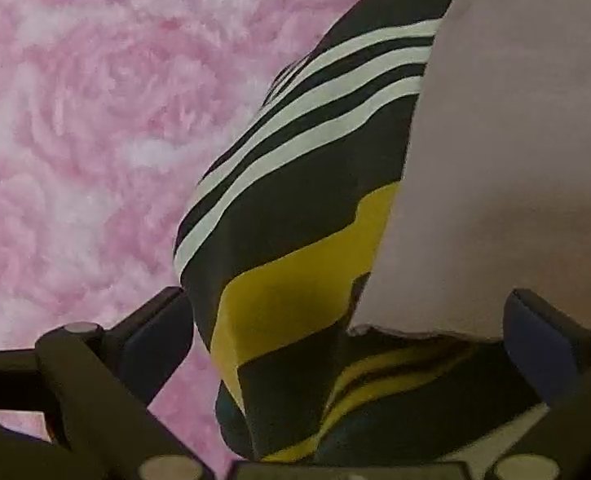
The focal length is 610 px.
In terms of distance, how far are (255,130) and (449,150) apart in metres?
0.082

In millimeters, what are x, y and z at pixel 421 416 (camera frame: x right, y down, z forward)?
(33, 49, 161)

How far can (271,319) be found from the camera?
0.201m

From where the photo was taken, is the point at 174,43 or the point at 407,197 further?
the point at 174,43

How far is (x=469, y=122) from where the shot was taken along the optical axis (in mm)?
194

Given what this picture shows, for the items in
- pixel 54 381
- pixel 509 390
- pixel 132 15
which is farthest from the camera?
pixel 132 15

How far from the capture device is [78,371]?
88mm

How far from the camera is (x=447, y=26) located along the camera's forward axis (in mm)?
220

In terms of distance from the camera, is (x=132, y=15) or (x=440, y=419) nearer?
(x=440, y=419)

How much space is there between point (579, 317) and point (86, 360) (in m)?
0.133

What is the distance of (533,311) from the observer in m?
0.118

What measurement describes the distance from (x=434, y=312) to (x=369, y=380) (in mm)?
27

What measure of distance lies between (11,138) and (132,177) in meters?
0.085

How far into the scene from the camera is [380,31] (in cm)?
22.9

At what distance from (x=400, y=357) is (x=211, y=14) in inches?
9.61

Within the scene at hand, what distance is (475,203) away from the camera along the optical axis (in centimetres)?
18.1

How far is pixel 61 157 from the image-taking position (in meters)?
0.319

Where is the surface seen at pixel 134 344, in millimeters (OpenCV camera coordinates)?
(-31, 20, 113)

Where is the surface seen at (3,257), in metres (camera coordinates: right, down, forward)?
(-0.158, 0.014, 0.306)

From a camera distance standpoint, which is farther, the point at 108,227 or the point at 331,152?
the point at 108,227

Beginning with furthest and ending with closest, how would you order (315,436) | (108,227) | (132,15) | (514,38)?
1. (132,15)
2. (108,227)
3. (514,38)
4. (315,436)

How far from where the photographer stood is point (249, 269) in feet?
0.693

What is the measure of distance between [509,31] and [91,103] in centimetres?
22.7
